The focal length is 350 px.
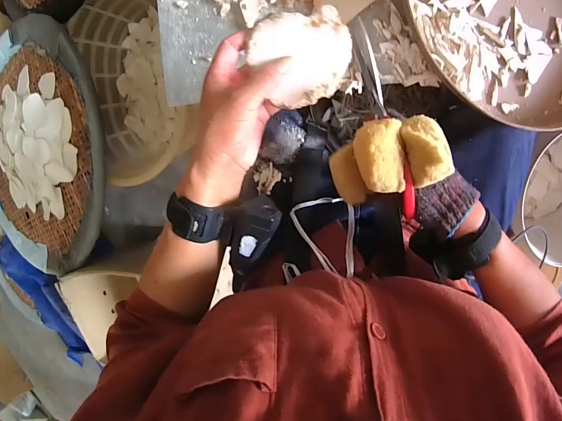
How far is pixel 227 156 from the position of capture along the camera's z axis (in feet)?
0.91

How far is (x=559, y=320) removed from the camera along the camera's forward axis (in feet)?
0.77

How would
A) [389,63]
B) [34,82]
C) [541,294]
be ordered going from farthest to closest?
[34,82] → [389,63] → [541,294]

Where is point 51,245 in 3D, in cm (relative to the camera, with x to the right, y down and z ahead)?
(-79.0, 15.1, 102.0)

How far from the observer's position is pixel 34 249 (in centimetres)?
107.4

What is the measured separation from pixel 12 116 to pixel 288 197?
968 mm

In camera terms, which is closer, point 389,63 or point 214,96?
point 214,96

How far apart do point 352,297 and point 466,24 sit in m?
0.30

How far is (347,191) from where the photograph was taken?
363 millimetres

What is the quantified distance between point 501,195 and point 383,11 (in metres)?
0.26

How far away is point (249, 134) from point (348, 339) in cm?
17.7

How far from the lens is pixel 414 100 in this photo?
0.56 metres

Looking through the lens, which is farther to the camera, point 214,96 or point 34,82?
point 34,82

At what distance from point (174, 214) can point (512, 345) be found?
0.28 m

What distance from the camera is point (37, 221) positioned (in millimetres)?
1011

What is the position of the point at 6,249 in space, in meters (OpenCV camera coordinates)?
(-1.378, 0.262, 1.363)

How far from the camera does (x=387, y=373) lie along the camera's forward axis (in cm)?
19.4

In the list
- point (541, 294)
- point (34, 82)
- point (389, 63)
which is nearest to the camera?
point (541, 294)

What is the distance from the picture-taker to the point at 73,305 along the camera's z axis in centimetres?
96.2

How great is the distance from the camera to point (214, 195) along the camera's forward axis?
0.957 feet

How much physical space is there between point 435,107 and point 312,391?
1.775ft

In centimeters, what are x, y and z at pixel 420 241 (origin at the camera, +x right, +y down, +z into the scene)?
(14.1, 3.4, 33.5)
